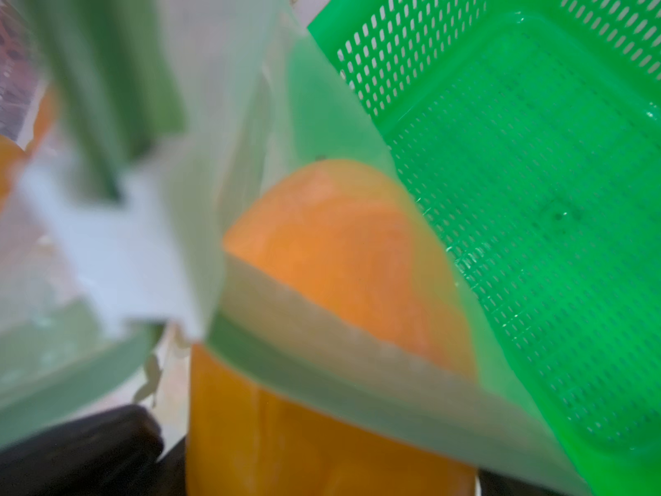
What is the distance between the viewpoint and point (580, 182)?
0.20 metres

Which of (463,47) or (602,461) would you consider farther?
(463,47)

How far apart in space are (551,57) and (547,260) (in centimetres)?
15.0

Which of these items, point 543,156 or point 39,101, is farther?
point 39,101

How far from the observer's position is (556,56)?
214 mm

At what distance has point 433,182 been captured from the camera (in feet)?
0.76

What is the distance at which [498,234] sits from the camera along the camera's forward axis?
21.4cm

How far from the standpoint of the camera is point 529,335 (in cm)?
20.0

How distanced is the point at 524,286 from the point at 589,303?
0.04m

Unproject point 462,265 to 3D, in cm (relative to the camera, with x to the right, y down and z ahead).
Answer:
(10.8, 1.4, 21.9)

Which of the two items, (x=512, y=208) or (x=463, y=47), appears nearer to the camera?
(x=512, y=208)

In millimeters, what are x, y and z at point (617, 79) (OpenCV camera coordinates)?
(215, -117, 199)

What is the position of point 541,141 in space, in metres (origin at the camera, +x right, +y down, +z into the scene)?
(0.166, -0.078, 0.211)

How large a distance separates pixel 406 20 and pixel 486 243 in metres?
0.17

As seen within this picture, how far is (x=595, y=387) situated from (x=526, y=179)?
15.0cm

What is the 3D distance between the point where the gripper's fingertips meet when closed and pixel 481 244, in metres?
0.18

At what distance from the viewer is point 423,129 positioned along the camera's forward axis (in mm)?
239

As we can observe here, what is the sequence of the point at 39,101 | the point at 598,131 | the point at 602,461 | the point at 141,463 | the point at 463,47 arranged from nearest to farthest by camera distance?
the point at 141,463 → the point at 602,461 → the point at 598,131 → the point at 463,47 → the point at 39,101

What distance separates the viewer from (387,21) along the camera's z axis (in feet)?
0.64

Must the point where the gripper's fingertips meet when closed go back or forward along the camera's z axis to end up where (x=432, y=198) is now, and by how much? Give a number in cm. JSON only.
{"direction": "forward", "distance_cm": 13.8}

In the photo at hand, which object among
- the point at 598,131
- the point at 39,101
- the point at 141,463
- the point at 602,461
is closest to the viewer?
the point at 141,463

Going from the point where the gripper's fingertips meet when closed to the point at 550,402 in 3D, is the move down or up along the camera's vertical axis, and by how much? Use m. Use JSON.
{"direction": "down", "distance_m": 0.052}

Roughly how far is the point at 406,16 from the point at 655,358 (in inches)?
11.13

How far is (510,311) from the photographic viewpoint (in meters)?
0.20

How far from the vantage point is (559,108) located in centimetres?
21.0

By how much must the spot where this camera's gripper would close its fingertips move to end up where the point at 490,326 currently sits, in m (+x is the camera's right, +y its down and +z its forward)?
(0.119, 0.003, 0.114)

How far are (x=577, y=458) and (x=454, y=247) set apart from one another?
0.536ft
